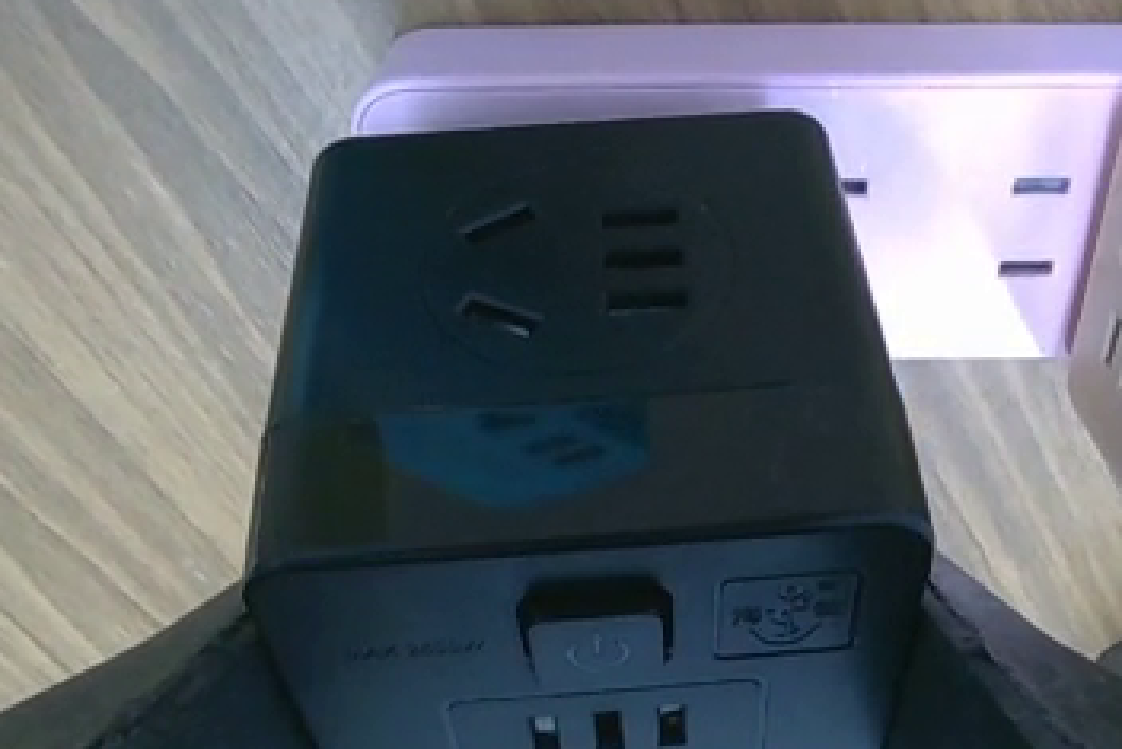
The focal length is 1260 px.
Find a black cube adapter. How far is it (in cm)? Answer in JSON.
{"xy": [591, 511], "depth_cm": 10.5}
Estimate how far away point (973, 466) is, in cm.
23.3
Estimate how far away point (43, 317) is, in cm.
20.8
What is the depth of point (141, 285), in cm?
20.6
